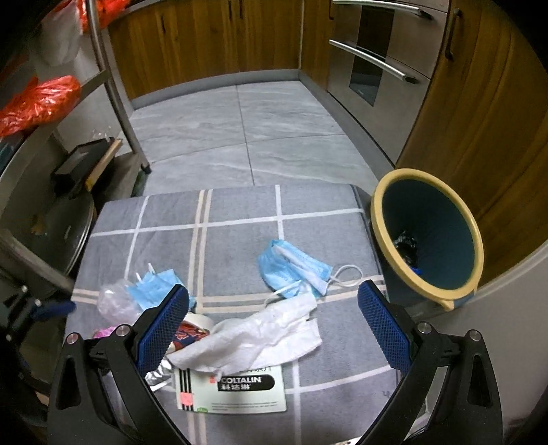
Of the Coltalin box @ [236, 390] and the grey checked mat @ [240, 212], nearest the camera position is the Coltalin box.
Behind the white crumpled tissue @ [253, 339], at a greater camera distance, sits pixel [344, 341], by 3.5 centimetres.
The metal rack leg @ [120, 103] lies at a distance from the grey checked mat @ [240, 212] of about 59.9 centimetres.
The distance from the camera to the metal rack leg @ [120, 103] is 45.8 centimetres.
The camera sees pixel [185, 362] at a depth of 14.9 centimetres.
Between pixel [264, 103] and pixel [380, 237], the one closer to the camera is pixel [380, 237].
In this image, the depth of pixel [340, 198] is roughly 34.2 centimetres.
